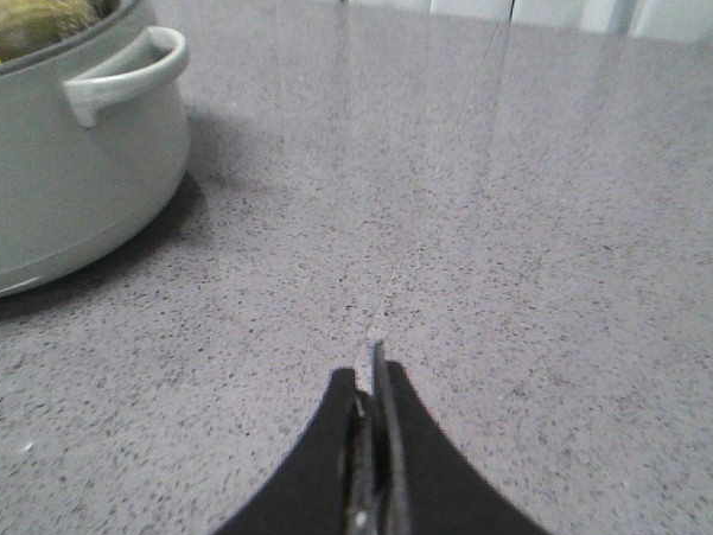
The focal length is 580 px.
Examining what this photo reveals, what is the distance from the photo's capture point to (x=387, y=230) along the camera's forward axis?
386mm

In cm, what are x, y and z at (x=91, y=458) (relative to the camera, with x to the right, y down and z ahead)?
(-11.9, 8.6, 26.9)

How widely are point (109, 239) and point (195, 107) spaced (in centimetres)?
21.1

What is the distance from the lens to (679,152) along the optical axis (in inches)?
17.95

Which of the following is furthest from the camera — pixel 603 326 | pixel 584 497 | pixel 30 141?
pixel 603 326

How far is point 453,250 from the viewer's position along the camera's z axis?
37.1 cm

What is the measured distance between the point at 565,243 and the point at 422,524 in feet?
1.113

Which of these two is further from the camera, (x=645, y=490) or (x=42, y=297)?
(x=42, y=297)

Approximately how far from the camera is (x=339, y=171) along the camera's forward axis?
437 mm

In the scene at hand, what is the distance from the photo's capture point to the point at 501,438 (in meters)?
0.276

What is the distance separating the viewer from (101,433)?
278mm

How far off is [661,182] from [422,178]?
0.569ft

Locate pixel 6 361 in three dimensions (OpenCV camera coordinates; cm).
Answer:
(-18.2, 4.9, 30.8)

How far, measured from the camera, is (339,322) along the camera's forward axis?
32.8 centimetres

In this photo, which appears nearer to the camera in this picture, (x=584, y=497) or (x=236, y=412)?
(x=584, y=497)

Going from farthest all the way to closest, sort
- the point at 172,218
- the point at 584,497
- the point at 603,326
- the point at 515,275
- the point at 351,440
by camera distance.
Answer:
the point at 172,218 → the point at 515,275 → the point at 603,326 → the point at 584,497 → the point at 351,440

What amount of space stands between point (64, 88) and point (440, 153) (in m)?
0.271

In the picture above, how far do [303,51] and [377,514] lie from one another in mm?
558

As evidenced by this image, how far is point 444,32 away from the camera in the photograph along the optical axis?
0.630 metres

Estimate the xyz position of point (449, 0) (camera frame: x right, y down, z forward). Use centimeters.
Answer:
(10.5, -30.2, 65.6)

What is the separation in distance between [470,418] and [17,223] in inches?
9.62

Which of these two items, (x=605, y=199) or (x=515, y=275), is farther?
(x=605, y=199)

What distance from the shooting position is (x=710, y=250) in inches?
14.64
